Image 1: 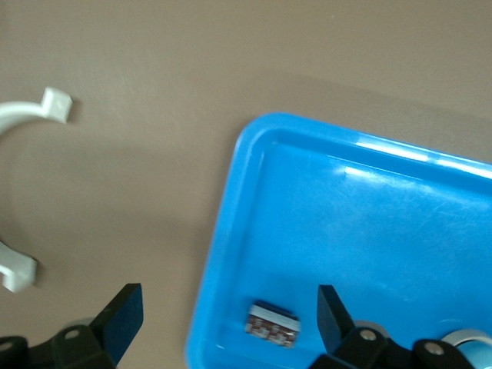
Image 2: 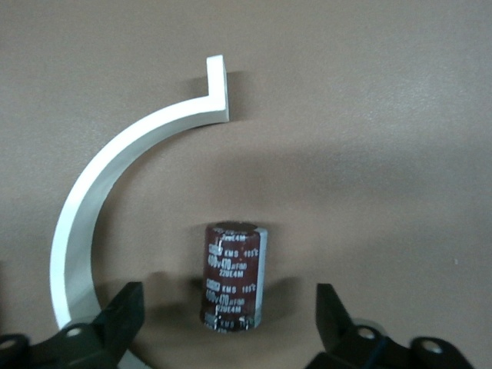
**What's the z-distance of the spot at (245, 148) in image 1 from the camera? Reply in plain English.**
That's 25.4 centimeters.

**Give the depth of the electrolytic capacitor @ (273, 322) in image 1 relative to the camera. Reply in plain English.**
26.7 centimeters.

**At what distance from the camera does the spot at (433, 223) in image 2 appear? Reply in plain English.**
It's roughly 16.5 centimeters from the lens.

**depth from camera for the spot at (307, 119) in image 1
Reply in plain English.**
Looks like 24.9 centimeters.

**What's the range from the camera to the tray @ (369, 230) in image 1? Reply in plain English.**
I'd say 28.1 centimeters.

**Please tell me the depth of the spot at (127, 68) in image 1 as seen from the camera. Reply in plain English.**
It's about 28.7 centimeters away.

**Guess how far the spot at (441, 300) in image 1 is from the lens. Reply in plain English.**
About 28.2 centimeters from the camera.

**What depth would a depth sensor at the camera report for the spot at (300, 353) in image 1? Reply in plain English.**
About 29.6 centimeters.

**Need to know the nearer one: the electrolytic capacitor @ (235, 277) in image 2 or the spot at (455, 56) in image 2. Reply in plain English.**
The closer one is the electrolytic capacitor @ (235, 277) in image 2.

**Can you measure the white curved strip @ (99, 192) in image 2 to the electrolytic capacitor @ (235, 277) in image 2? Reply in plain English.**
Looks like 7.7 centimeters.

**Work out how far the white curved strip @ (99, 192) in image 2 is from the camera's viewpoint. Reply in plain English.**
Around 14.3 centimeters.

